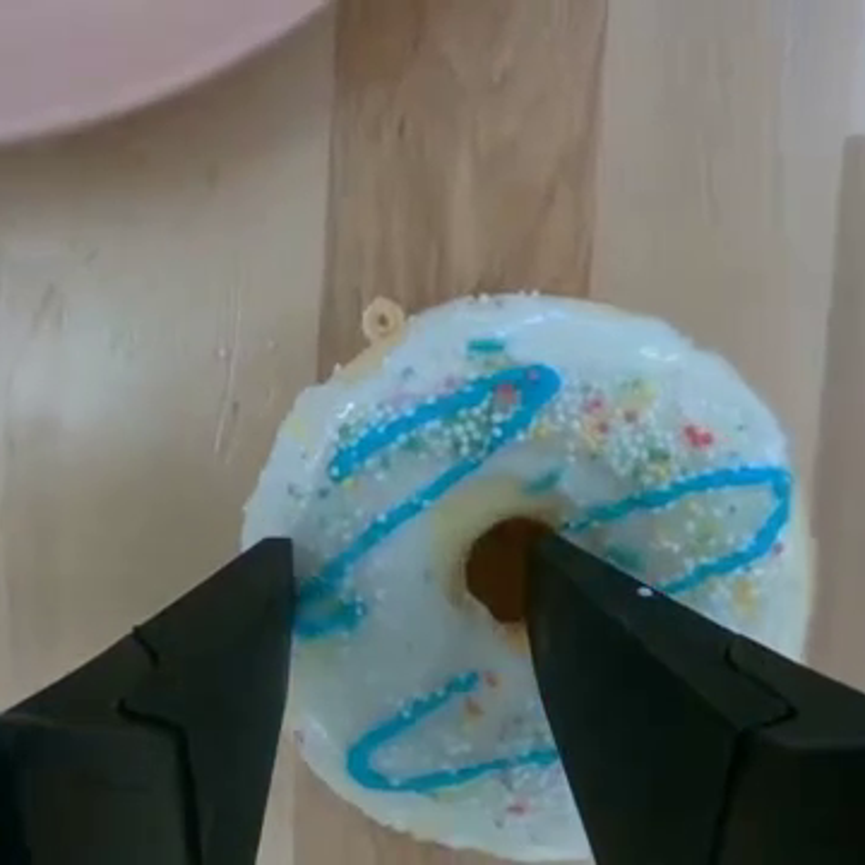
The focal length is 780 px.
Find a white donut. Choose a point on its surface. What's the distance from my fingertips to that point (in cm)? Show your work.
Where the fingertips would meet: at (417, 580), depth ≈ 11.0 cm
White donut: at (539, 409), depth ≈ 9.7 cm
Forward = object depth - fingertip depth = 9.7 - 11.0 = -1.3 cm
Right of the fingertips ≈ 1.4 cm
Down from the fingertips ≈ -2.3 cm
Straight-line distance = √(forward² + right² + down²) = √((-1.3)² + 1.4² + (-2.3)²) = 3.0 cm
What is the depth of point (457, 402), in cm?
9.7
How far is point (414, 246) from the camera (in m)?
0.122
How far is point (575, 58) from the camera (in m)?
0.121
